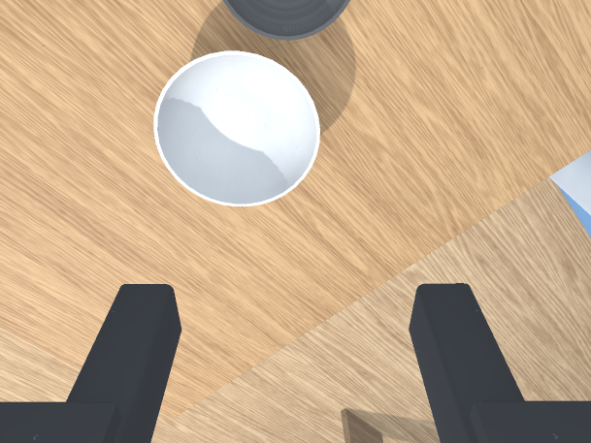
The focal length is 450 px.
How far does the bowl near (237, 128) lie from the point of view of this shot? Reply in plain English.

0.413 m, roughly.

How far is the spot at (112, 161) from where the picture was taken? Reply in plain English.

It's 0.430 m away.

In terms of distance from the camera, does the spot at (505, 352) exceed the spot at (266, 43)?

yes

what is distance of the spot at (405, 203) to the camera
Reply in plain English.

Looks like 0.470 m.

Camera distance of the spot at (250, 268)? Reply in plain English.

The camera is 0.509 m from the spot at (250, 268).

How far from the bowl near (237, 128) is the spot at (112, 161)? Reply in plain English.

Close to 0.126 m.

Please report the distance between the lens and the spot at (362, 438). Reply in plain English.

Looks like 2.146 m.

Guess how far the spot at (38, 274) is from the lens. Reply in plain English.

I'd say 0.502 m.

